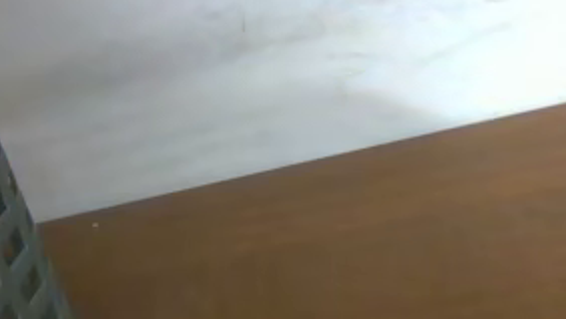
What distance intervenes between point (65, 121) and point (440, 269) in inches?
16.79

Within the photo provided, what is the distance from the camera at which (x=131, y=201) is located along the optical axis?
70.7cm

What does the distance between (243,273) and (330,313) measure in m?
0.098

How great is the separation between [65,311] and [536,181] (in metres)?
0.336

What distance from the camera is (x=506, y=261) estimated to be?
0.397 metres

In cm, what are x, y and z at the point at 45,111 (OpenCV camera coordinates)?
(-22.8, -4.4, 67.8)

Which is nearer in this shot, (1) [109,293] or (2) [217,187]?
(1) [109,293]

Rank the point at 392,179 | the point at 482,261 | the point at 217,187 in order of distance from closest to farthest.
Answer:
the point at 482,261, the point at 392,179, the point at 217,187

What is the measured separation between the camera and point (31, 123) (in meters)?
0.687

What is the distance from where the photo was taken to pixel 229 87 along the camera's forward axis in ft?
2.084

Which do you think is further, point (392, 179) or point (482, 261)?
point (392, 179)

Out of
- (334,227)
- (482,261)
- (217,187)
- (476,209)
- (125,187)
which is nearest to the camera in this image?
(482,261)

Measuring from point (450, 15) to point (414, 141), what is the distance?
117 millimetres

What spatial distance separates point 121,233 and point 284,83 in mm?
204

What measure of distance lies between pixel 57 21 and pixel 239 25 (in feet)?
0.550

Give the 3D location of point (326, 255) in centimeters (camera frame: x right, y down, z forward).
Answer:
(3.2, 7.0, 47.1)

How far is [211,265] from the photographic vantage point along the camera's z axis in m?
0.510

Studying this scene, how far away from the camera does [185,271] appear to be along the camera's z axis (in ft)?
1.685

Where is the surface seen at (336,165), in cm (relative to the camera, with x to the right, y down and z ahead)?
(5.1, 0.6, 61.2)

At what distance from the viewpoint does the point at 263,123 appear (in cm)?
64.5

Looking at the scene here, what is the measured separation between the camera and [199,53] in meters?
0.627

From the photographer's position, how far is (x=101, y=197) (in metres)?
0.711

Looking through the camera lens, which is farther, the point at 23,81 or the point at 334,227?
the point at 23,81
